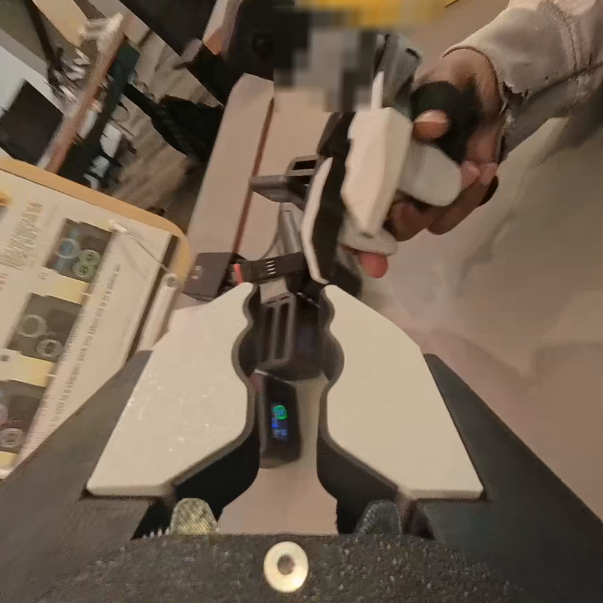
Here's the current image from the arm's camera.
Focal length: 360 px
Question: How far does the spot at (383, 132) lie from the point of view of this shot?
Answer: Roughly 155mm.

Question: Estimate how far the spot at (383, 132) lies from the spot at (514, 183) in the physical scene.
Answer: roughly 204mm

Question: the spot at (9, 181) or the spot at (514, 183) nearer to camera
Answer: That's the spot at (514, 183).

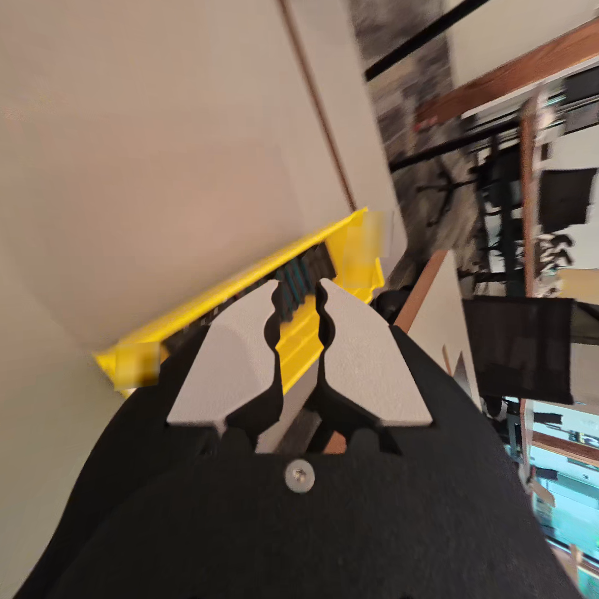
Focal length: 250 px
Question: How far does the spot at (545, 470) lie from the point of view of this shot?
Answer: Roughly 4018mm.

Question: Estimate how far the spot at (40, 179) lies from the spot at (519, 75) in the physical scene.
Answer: roughly 2704mm

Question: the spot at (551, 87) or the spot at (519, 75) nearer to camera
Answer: That's the spot at (519, 75).

